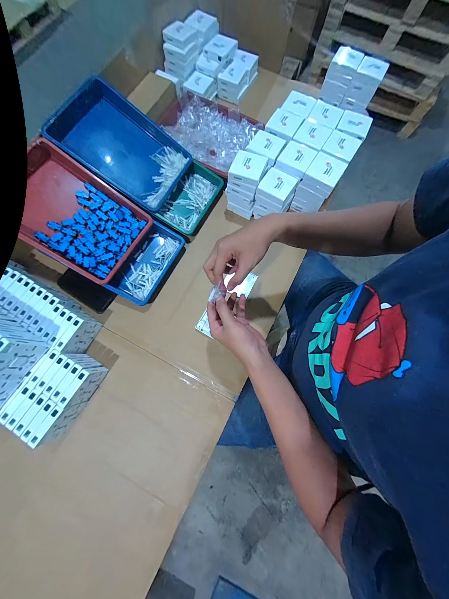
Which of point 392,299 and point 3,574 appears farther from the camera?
point 3,574

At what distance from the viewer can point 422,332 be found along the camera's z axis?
0.604 feet

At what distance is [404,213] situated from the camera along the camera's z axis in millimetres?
342

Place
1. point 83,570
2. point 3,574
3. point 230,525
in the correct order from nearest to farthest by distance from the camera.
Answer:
point 3,574
point 83,570
point 230,525

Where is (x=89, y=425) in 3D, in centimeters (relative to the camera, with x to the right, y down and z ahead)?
(-34.4, 32.1, 49.8)

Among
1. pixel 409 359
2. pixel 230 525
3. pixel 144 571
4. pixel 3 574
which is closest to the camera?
pixel 409 359

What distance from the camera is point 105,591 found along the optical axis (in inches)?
18.66

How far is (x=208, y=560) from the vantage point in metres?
1.004

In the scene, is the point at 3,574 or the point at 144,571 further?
the point at 144,571

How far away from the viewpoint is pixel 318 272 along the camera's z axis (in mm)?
586

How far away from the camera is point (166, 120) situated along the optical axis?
682mm

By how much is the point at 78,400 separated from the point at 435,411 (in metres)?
0.621

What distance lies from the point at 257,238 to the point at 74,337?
0.490m

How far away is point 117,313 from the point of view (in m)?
0.566

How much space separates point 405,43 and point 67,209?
88.05 inches

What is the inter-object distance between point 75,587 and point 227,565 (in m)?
0.943

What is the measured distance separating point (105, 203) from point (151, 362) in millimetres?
456

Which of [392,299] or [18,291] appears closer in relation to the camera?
[392,299]

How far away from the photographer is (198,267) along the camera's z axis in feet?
2.208

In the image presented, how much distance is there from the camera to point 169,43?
62.7cm

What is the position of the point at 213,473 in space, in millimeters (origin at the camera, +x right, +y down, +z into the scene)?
(-60, 951, 1067)

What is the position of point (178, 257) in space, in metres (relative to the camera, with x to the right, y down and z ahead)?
(-0.145, -0.130, 0.610)

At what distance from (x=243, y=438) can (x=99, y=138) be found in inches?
35.75
